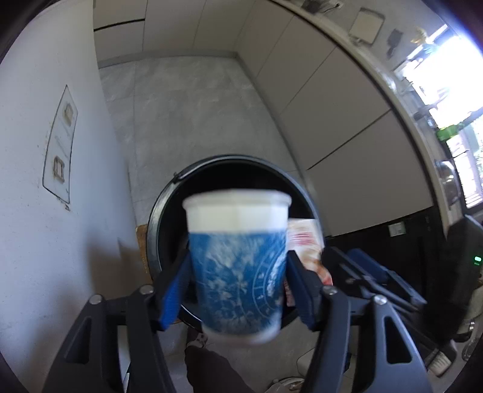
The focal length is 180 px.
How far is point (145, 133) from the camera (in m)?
0.896
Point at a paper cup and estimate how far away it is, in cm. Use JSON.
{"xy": [237, 269], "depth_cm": 9.1}
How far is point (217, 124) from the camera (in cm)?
106.7
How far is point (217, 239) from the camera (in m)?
0.092
